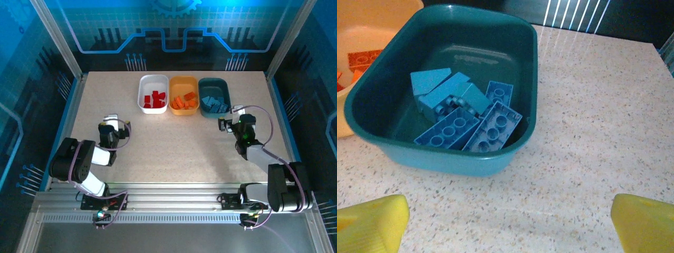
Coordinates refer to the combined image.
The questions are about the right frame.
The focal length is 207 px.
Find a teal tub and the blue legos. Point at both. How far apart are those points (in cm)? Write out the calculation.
Teal tub: pixel (530, 79), depth ~ 23.6 cm
Blue legos: pixel (463, 113), depth ~ 23.2 cm
Gap in the image plane ~ 8.5 cm
Depth gap = 23.6 - 23.2 = 0.4 cm
Distance = sqrt(gap in the image plane**2 + depth gap**2) = sqrt(8.5**2 + 0.4**2) = 8.5 cm
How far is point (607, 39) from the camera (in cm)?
42.5
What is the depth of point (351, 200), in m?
0.188
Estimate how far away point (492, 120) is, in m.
0.218
